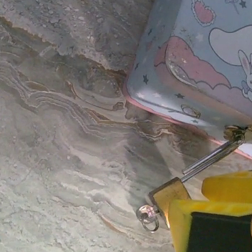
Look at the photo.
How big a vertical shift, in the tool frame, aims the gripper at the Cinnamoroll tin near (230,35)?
up by 4.0 cm
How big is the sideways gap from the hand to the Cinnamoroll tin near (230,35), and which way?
right by 7.7 cm
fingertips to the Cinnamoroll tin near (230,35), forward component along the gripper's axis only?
~11.4 cm
